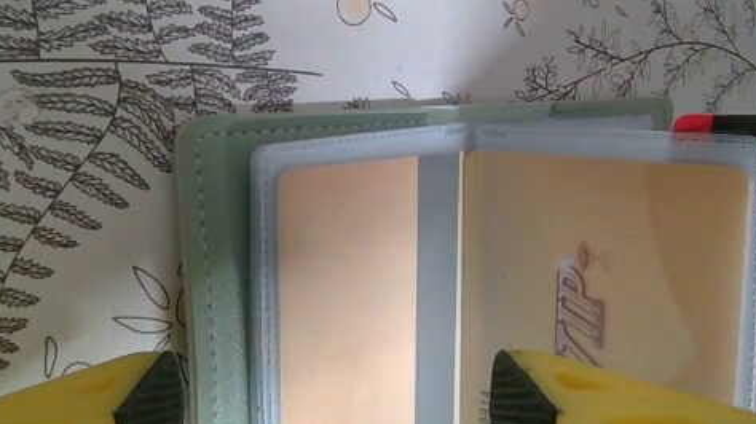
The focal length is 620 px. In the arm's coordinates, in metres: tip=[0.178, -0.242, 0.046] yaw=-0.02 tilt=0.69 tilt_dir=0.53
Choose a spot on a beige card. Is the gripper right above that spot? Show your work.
Beige card: pixel (345, 215)
Where the gripper would land: (251, 324)
Error right in the image ≈ 0.022 m
Error up in the image ≈ 0.017 m
Image right, in the arm's axes = (cos(yaw), sin(yaw)) = (cos(-0.02), sin(-0.02)) = (1.000, -0.020)
Image up, in the arm's axes = (-sin(yaw), cos(yaw)) = (0.020, 1.000)
Move = error right × image right + error up × image up = 0.022 × (1.000, -0.020) + 0.017 × (0.020, 1.000) = (0.022, 0.017) m
Target = tip + move = (0.178, -0.242) + (0.022, 0.017) = (0.200, -0.225) m
Distance to move = √(0.022² + 0.017²) = 0.028 m
Lined up (within 0.02 m)? 0.028 ≥ 0.02, so no
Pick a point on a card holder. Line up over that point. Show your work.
Card holder: pixel (423, 174)
Where the gripper would land: (251, 324)
Error right in the image ≈ 0.042 m
Error up in the image ≈ 0.024 m
Image right, in the arm's axes = (cos(yaw), sin(yaw)) = (cos(-0.02), sin(-0.02)) = (1.000, -0.020)
Image up, in the arm's axes = (-sin(yaw), cos(yaw)) = (0.020, 1.000)
Move = error right × image right + error up × image up = 0.042 × (1.000, -0.020) + 0.024 × (0.020, 1.000) = (0.042, 0.023) m
Target = tip + move = (0.178, -0.242) + (0.042, 0.023) = (0.220, -0.219) m
Distance to move = √(0.042² + 0.023²) = 0.048 m
Lined up before the move (within 0.02 m)? 0.048 ≥ 0.02, so no
